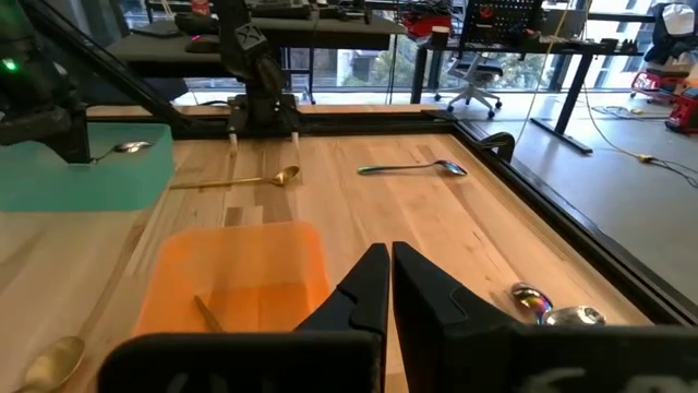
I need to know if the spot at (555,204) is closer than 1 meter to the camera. Yes.
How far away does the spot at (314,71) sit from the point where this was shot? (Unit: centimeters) About 338.1 centimeters.
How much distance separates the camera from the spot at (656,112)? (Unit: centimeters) Maybe 361.7 centimeters.
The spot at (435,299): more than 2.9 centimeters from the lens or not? Yes.
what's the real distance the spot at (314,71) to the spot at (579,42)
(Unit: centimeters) I get 216.0 centimeters.
